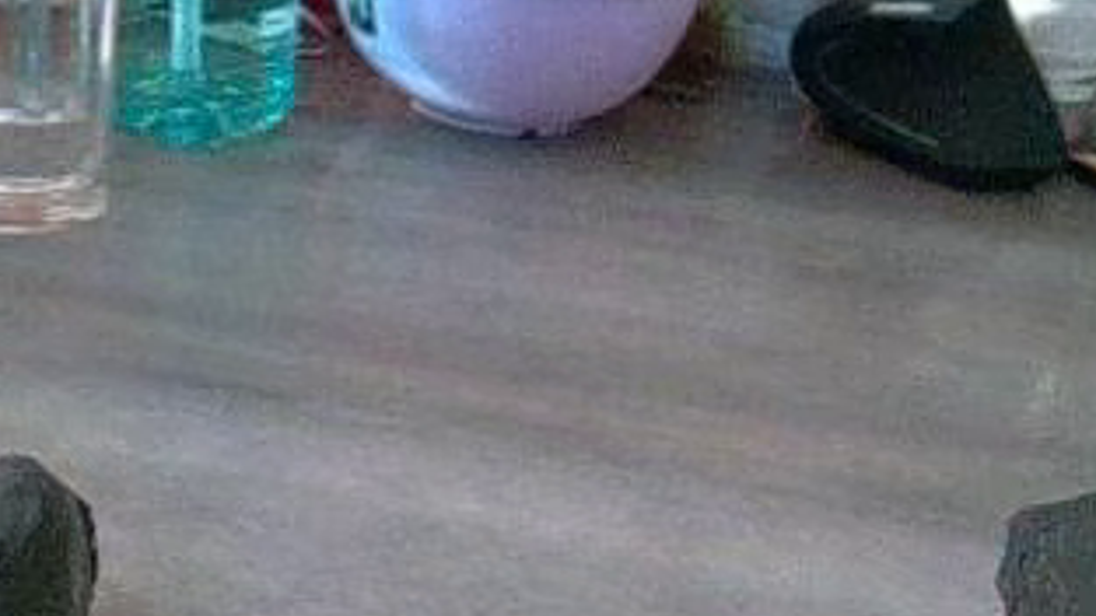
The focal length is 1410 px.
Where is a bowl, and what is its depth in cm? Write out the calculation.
Location: (512, 19)
Endpoints: (340, 4), (678, 38)
Size in the image = sqrt((678 - 340)^2 + (38 - 4)^2) = 340 px
True size ≈ 12.1 cm
Distance = focal length * true size / size in the image = 1410 * 12.1 / 340 = 50.2 cm
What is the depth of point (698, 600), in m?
0.282
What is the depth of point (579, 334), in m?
0.384
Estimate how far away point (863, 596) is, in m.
0.289
